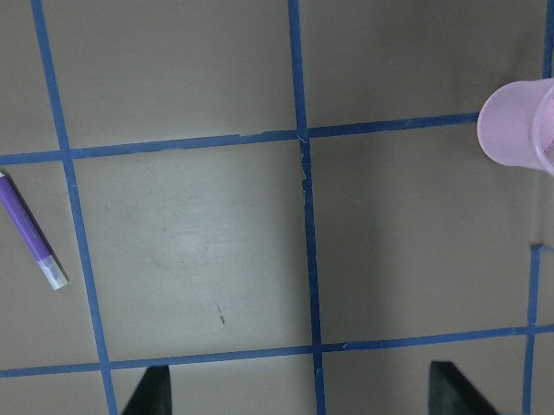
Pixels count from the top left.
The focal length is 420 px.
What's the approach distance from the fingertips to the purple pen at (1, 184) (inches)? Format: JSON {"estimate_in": 10.7}
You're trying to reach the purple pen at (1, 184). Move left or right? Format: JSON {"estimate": "left"}
